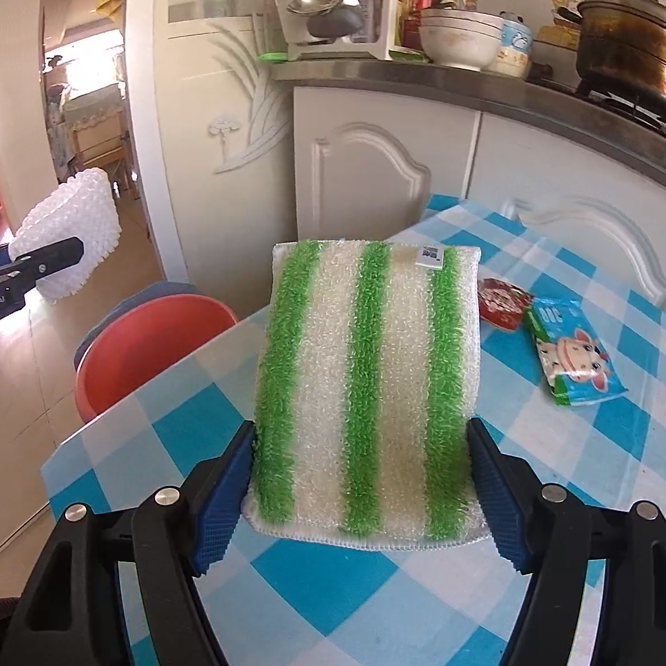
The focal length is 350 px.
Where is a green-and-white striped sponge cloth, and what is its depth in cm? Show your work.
Pixel: (367, 374)
Edge pixels: (257, 393), (476, 396)
Apparent size = √((476 - 257)² + (396 - 393)²) = 219 px
Real size ≈ 7.6 cm
Distance from the camera = focal length · real size / apparent size = 350 · 7.6 / 219 = 12.1 cm
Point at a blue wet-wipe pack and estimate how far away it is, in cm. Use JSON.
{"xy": [576, 364], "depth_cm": 24.1}
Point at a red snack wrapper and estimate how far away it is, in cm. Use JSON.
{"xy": [504, 303], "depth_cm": 27.4}
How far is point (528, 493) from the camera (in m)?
0.074
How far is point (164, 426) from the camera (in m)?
0.197
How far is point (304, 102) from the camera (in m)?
0.566
